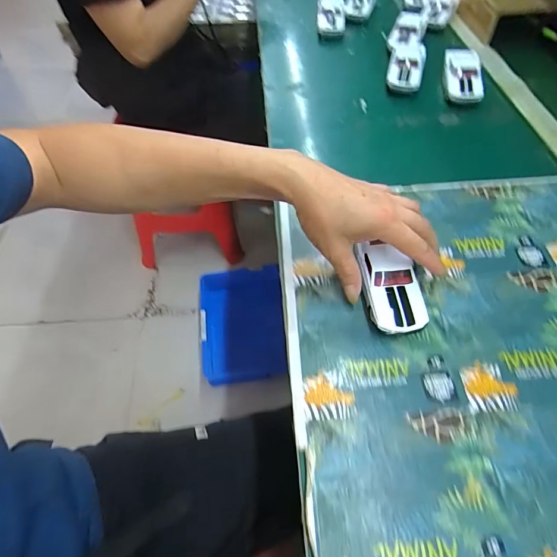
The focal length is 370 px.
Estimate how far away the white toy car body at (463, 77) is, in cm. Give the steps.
Edge pixels: (463, 49), (463, 105)
True size: about 9.1 cm
Size in the image = 105 - 49 = 56 px
Depth = focal length * true size / size in the image = 370 * 9.1 / 56 = 60.1 cm
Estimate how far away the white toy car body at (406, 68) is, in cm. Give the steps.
Edge pixels: (405, 45), (405, 93)
True size: about 8.3 cm
Size in the image = 93 - 45 = 48 px
Depth = focal length * true size / size in the image = 370 * 8.3 / 48 = 64.0 cm
